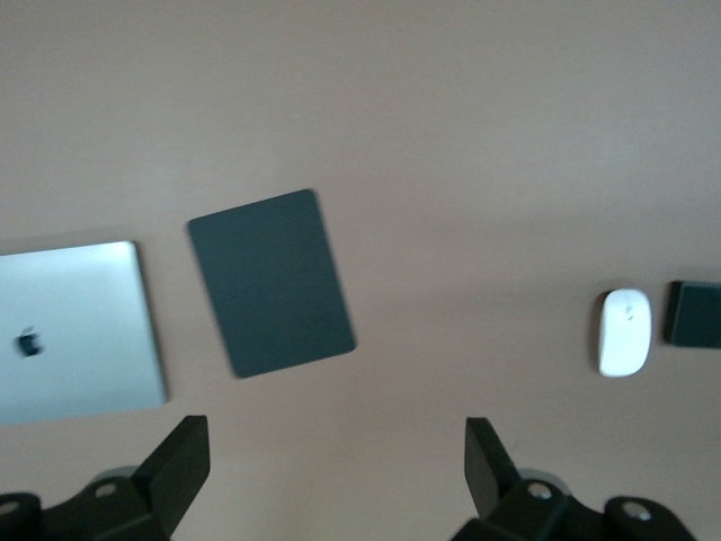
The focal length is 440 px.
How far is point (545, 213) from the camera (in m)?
0.534
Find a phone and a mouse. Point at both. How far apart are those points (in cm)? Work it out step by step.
Phone: at (694, 313), depth ≈ 55.1 cm
Mouse: at (625, 331), depth ≈ 53.7 cm
Gap in the image plane ≈ 9.8 cm
Depth gap = 55.1 - 53.7 = 1.4 cm
Distance = √(gap in the image plane² + depth gap²) = √(9.8² + 1.4²) = 9.9 cm
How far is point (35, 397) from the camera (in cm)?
54.3
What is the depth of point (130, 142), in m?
0.504
